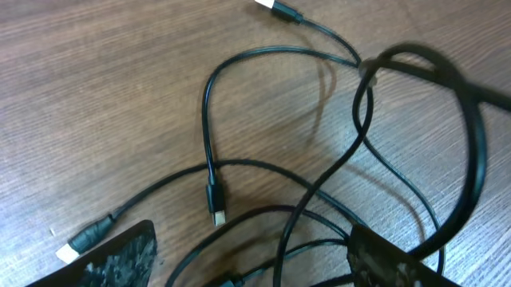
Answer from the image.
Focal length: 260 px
In the wrist camera image, what side-to-side and up-down translation aligns the tool tip with the small plug at x=91, y=235? I need it in mm. 81 mm to the left and 24 mm down
Work out how far left or right the smaller connector at x=213, y=188 is from the claw. I need it in mm. 23 mm to the left
what depth is the small plug at x=91, y=235 at
I need it in mm. ~127 mm
What forward distance along the gripper's pointing direction separates the fingertips from the smaller connector at x=213, y=188? I need it in mm. ~49 mm
